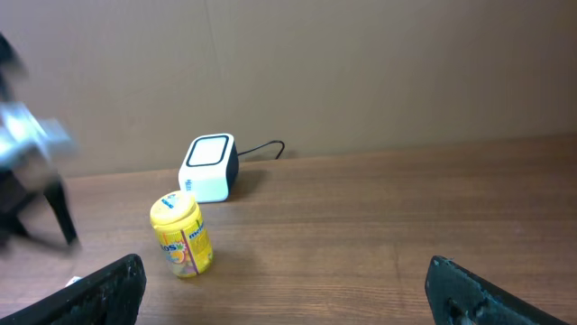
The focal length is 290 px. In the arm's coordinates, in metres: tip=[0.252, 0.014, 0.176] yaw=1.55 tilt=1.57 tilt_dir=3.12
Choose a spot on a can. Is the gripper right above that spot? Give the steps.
Can: at (177, 221)
Where the gripper would land: below the picture
Gap right in the picture ≈ -0.139 m
Gap up in the picture ≈ 0.195 m
Picture right, in the arm's axes = (cos(yaw), sin(yaw)) = (cos(1.55), sin(1.55)) = (0.021, 1.000)
Picture up, in the arm's axes = (-sin(yaw), cos(yaw)) = (-1.000, 0.021)
Move = gap right · picture right + gap up · picture up = -0.139 · (0.021, 1.000) + 0.195 · (-1.000, 0.021) = (-0.198, -0.135) m
Goal = tip + move = (0.252, 0.014) + (-0.198, -0.135) = (0.054, -0.121) m
Length of the move = √((-0.198)² + (-0.135)²) = 0.240 m
Lined up (within 0.02 m)? 0.240 ≥ 0.02, so no
